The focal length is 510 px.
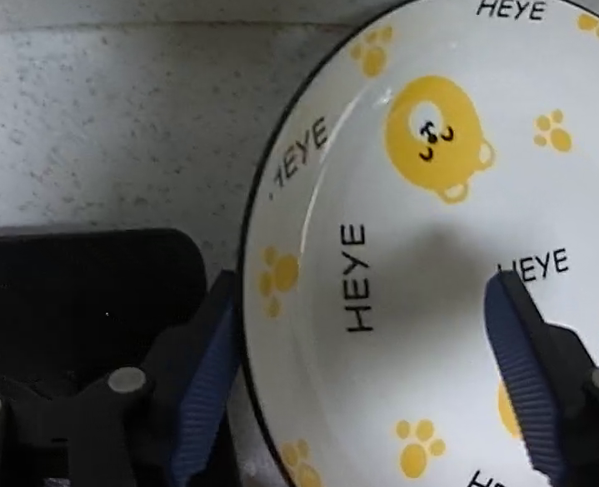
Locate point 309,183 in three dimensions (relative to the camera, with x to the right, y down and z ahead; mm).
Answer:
(2, -14, 121)

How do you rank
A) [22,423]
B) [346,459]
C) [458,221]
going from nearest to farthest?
[22,423], [346,459], [458,221]

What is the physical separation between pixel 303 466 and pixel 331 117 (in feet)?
0.27

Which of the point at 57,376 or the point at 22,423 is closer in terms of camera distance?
the point at 22,423

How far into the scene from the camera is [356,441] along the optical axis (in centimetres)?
12.4

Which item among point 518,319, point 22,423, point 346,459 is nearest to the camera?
point 22,423

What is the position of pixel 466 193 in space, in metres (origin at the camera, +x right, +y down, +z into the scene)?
(0.048, -0.014, 0.142)

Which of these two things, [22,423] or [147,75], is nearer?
[22,423]

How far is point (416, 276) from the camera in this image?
0.449ft

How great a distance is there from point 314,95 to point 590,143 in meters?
0.10

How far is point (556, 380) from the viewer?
80 mm

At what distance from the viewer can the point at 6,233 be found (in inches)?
4.97

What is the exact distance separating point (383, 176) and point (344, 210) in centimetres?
1.5

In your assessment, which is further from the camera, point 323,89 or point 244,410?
point 244,410

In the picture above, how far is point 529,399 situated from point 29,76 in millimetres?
152

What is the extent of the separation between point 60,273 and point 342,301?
7.4 cm

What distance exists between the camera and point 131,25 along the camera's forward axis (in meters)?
0.14

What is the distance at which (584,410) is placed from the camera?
0.07 meters

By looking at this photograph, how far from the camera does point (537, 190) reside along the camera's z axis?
150mm

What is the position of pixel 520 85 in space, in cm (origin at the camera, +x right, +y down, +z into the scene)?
(6.8, -4.8, 14.2)

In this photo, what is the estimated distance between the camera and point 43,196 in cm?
13.0

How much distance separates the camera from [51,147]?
13.2 cm

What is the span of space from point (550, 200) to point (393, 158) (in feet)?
0.20
